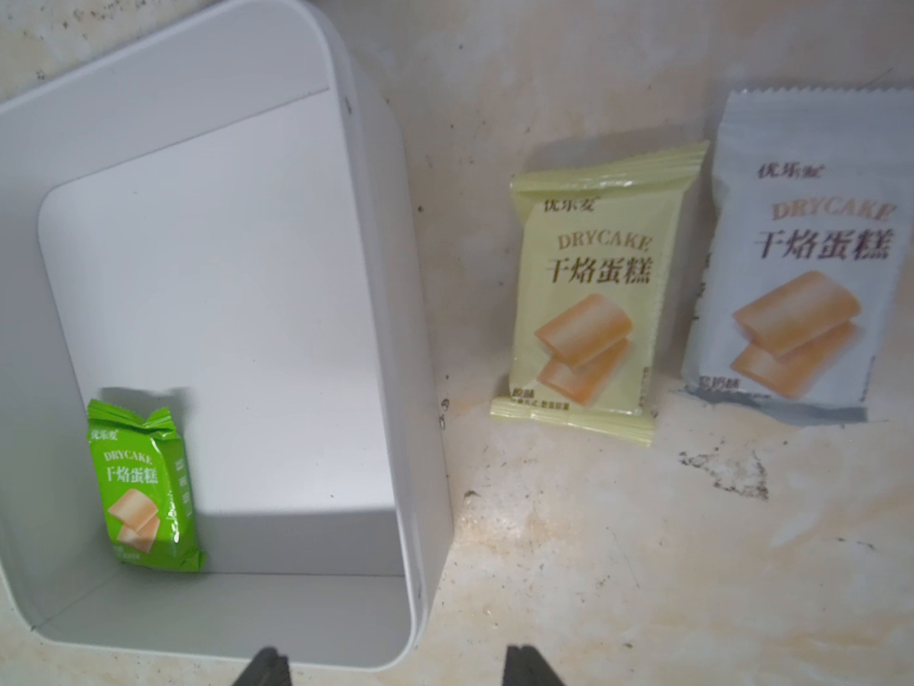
Q1. Putting the white packet at (826, 158) into the spot the pale yellow packet at (600, 215) currently occupies means moving it which way in the image, left or right?
A1. Left

Q2. If the screen darkens row by row starting at the top, which of the white packet at (826, 158) or the green cookie packet at (136, 448) goes dark first?
A2. The white packet

Q3. After a left-right flip of the picture, where would the pale yellow packet at (600, 215) sit relative to the green cookie packet at (136, 448): left or right?
A3. Left

Q4. Suppose a haze effect is added that grows stronger toward the top of the picture; which of the green cookie packet at (136, 448) or the white packet at (826, 158) looks hazier?
A4. The white packet

